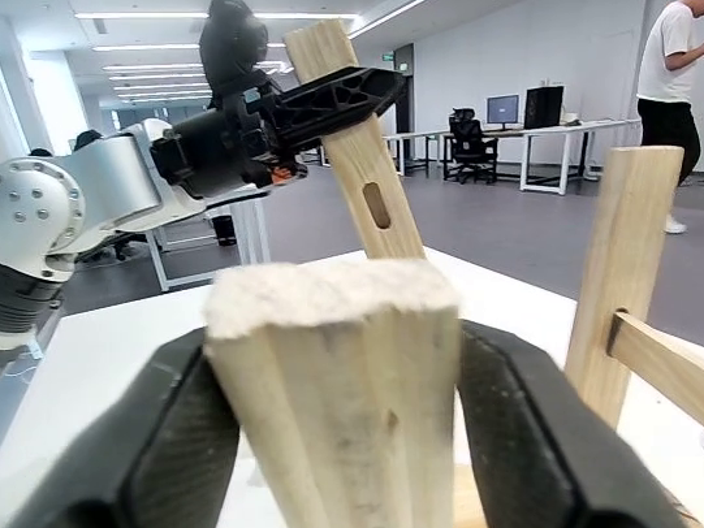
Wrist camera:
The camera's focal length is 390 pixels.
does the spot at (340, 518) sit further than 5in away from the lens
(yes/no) No.
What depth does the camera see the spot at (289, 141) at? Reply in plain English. Measured from the camera, the spot at (289, 141) is 22.7cm away.
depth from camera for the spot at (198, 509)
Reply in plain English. The spot at (198, 509) lies at roughly 6.7cm from the camera.
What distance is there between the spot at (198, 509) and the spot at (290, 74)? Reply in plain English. The distance from the spot at (198, 509) to the spot at (290, 74) is 21.8cm.
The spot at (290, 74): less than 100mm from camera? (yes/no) No.
